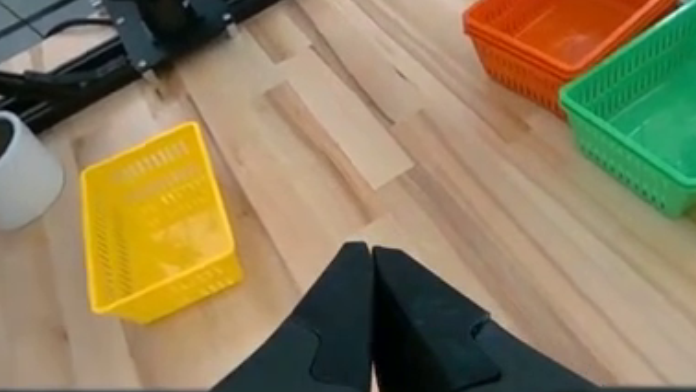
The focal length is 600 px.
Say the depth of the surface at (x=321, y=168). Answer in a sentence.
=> I'd say 530 millimetres.
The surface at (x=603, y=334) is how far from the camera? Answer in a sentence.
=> It's about 397 millimetres away.
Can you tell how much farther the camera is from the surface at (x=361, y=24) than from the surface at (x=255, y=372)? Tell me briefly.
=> Roughly 573 millimetres farther from the camera.
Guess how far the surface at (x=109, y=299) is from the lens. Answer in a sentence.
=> It's roughly 450 millimetres from the lens.
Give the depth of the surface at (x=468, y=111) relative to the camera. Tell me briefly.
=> Maybe 532 millimetres.
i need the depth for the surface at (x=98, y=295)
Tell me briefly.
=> Roughly 436 millimetres.
